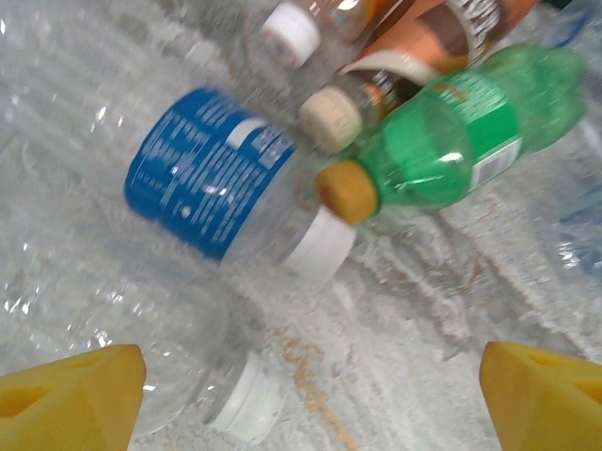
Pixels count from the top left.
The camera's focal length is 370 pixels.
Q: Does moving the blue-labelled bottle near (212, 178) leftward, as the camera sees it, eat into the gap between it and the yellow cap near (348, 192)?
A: No.
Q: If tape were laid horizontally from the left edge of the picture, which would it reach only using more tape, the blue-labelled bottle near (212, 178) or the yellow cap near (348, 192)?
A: The yellow cap.
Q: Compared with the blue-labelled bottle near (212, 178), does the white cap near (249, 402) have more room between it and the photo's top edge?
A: Yes.
